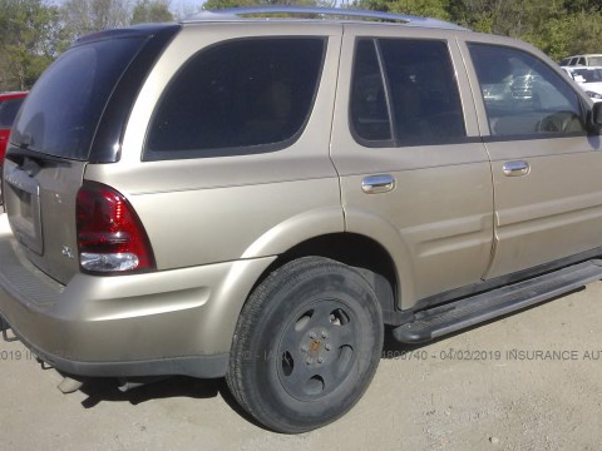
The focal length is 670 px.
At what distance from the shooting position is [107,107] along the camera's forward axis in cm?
283

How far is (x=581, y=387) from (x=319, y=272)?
1626 mm

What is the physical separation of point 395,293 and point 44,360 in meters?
1.72

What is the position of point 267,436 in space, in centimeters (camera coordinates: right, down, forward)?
(-16, 102, 329)

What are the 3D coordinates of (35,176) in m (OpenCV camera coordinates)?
(-1.21, -0.23, 3.15)

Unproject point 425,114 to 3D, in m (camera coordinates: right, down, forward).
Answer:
(0.68, -0.60, 3.60)

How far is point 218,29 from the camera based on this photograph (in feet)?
9.95

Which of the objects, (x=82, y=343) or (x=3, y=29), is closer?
(x=82, y=343)

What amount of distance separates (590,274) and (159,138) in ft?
9.76

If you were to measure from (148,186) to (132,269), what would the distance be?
0.34 metres

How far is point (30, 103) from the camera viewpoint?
3686mm

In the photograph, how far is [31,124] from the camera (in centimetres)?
352

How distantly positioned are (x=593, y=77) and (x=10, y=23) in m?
27.5

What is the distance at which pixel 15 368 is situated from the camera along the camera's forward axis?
4.12 m

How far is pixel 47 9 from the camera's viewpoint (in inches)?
1260

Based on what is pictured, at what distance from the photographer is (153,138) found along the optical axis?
110 inches

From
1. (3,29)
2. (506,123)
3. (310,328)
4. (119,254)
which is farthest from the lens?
(3,29)

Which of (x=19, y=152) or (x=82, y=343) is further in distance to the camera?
(x=19, y=152)

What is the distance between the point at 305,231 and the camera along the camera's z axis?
9.96ft

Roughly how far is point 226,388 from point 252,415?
62 cm

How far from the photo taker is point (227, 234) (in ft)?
9.39

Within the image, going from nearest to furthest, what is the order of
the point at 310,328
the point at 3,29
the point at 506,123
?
the point at 310,328, the point at 506,123, the point at 3,29
